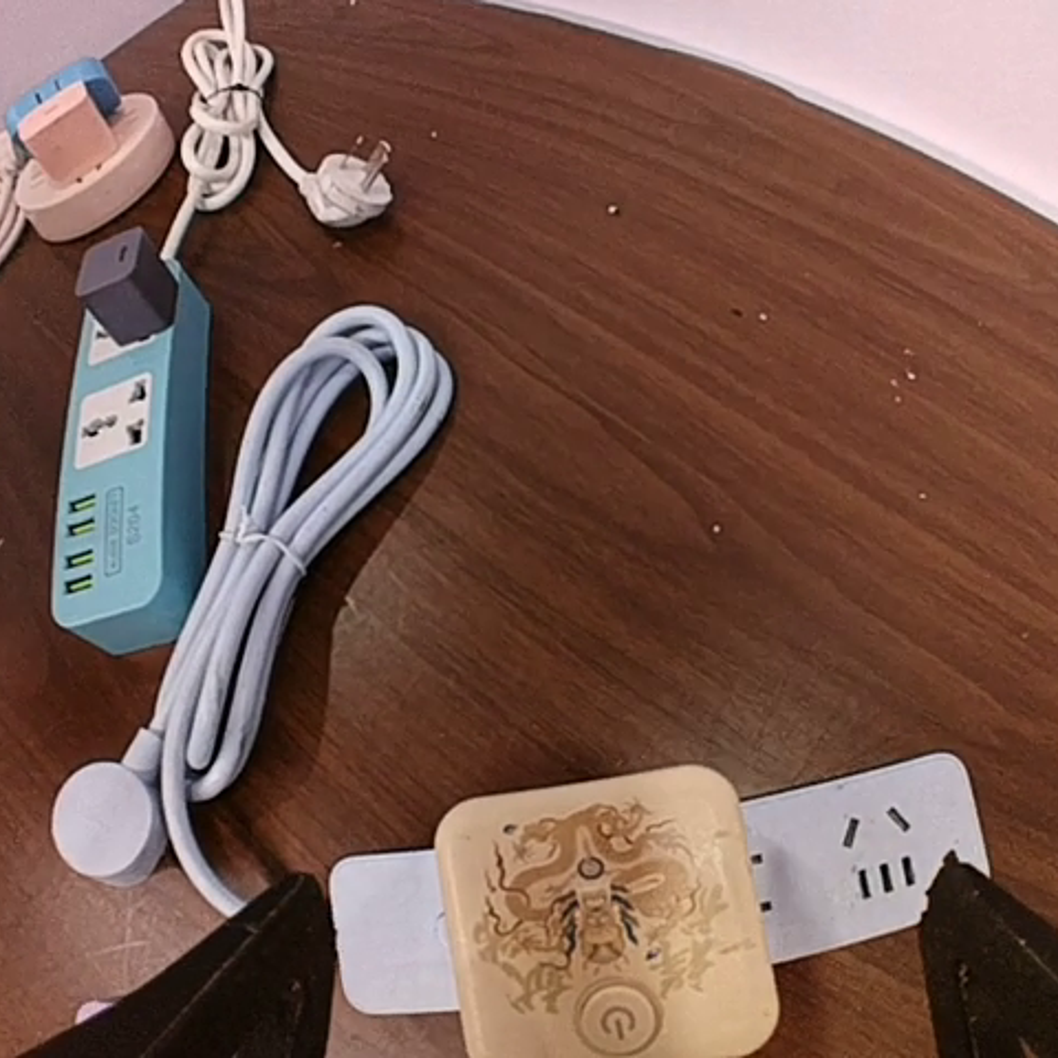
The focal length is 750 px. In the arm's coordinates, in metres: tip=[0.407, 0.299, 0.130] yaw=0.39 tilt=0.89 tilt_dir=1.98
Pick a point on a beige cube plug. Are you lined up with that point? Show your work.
Beige cube plug: at (602, 915)
Where the gripper would land if lowered straight down: (633, 914)
Error right in the image ≈ -0.005 m
Error up in the image ≈ 0.000 m
Image right, in the arm's axes = (cos(yaw), sin(yaw)) = (cos(0.39), sin(0.39)) = (0.925, 0.380)
Image up, in the arm's axes = (-sin(yaw), cos(yaw)) = (-0.380, 0.925)
Move = error right × image right + error up × image up = -0.005 × (0.925, 0.380) + 0.000 × (-0.380, 0.925) = (-0.005, -0.002) m
Target = tip + move = (0.407, 0.299) + (-0.005, -0.002) = (0.402, 0.297) m
Length of the move = √((-0.005)² + (-0.002)²) = 0.005 m
Lined up (within 0.02 m)? 0.005 < 0.02, so yes
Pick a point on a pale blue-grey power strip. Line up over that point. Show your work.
Pale blue-grey power strip: at (128, 534)
Where the gripper would land if lowered straight down: (633, 914)
Error right in the image ≈ -0.165 m
Error up in the image ≈ 0.103 m
Image right, in the arm's axes = (cos(yaw), sin(yaw)) = (cos(0.39), sin(0.39)) = (0.925, 0.380)
Image up, in the arm's axes = (-sin(yaw), cos(yaw)) = (-0.380, 0.925)
Move = error right × image right + error up × image up = -0.165 × (0.925, 0.380) + 0.103 × (-0.380, 0.925) = (-0.192, 0.033) m
Target = tip + move = (0.407, 0.299) + (-0.192, 0.033) = (0.215, 0.332) m
Length of the move = √((-0.192)² + 0.033²) = 0.195 m
Lined up to begin with (within 0.02 m)? 0.195 ≥ 0.02, so no
